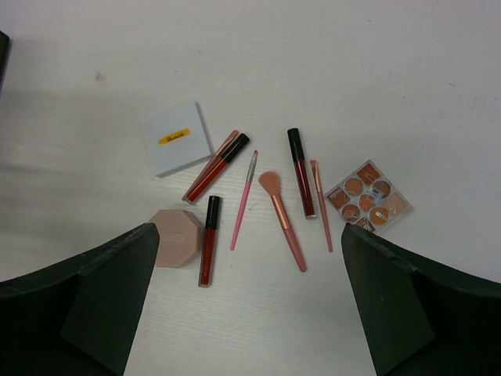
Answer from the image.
Which way, left or right in the camera's view, would the thin pink brush located at (x=254, y=156) move if kicked on the side turned away from the eyeshadow palette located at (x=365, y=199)?
right
If the camera photo were rotated 360 degrees, which side of the peach-bristled brush located at (x=268, y=179) would the eyeshadow palette appear on: left or right?
right
